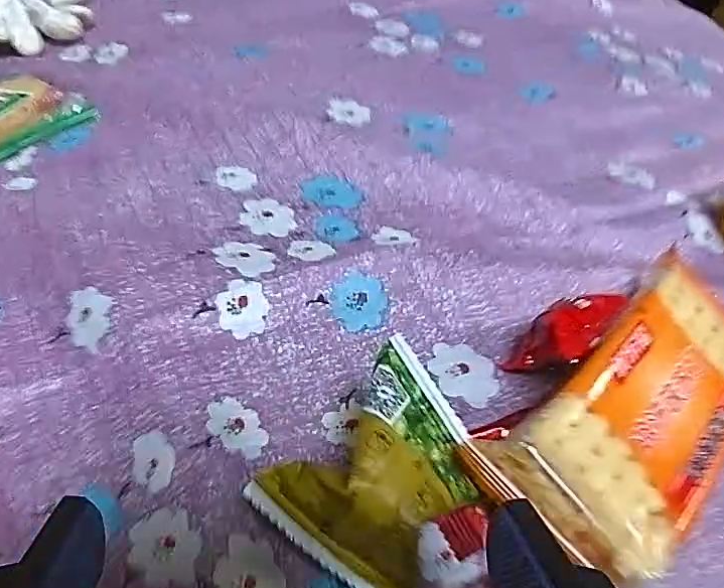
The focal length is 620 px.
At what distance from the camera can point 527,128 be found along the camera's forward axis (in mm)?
318

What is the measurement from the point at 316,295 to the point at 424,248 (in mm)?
50

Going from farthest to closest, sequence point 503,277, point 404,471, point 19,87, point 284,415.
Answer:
point 19,87 > point 503,277 > point 284,415 > point 404,471

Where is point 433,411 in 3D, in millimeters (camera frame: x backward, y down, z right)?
(-155, 30, 18)

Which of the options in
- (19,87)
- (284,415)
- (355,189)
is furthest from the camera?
(19,87)

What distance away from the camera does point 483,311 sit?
222 millimetres

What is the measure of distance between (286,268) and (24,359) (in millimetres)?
101

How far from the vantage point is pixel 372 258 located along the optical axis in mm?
228

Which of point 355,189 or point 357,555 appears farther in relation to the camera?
point 355,189

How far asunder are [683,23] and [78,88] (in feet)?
1.616

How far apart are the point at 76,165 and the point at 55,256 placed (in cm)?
6.7

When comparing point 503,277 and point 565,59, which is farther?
point 565,59

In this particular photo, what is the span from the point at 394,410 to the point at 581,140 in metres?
0.226

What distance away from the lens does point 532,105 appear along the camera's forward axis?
1.097ft

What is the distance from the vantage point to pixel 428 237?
0.247 meters

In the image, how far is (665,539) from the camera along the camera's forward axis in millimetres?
145

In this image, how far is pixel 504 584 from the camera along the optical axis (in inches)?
3.94

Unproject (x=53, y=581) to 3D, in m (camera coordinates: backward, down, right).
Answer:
(-0.078, 0.044, -0.046)

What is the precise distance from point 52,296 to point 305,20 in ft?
0.909

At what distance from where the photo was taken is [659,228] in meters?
0.264

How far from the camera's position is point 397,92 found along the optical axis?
0.336 m

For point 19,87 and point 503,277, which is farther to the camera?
point 19,87

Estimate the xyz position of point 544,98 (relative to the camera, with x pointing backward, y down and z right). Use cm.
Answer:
(-34.2, -11.5, 10.8)
